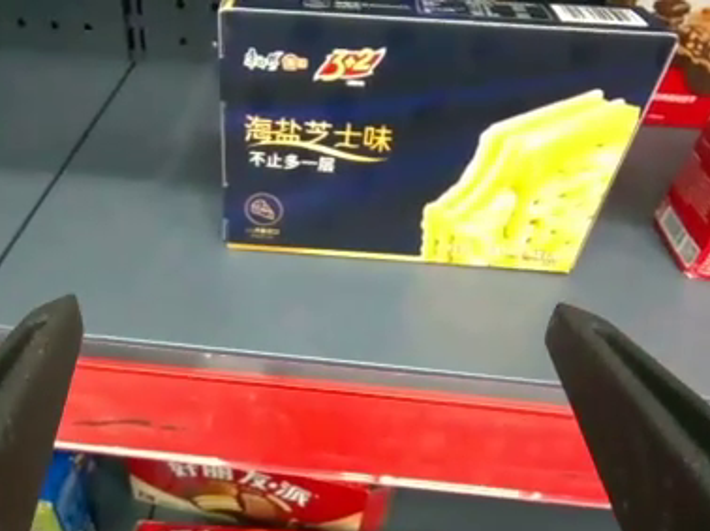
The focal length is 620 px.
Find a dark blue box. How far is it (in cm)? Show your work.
Position in the image: (440, 130)
Endpoints: (220, 115), (632, 142)
Span in pixels = √((632 - 220)² + (142 - 115)²) = 413 px
Actual span ≈ 16.1 cm
Distance from the camera = focal length · actual span / span in pixels = 620 · 16.1 / 413 = 24.2 cm
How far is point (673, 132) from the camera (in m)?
0.40
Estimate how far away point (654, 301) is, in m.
0.27
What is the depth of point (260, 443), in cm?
24.7
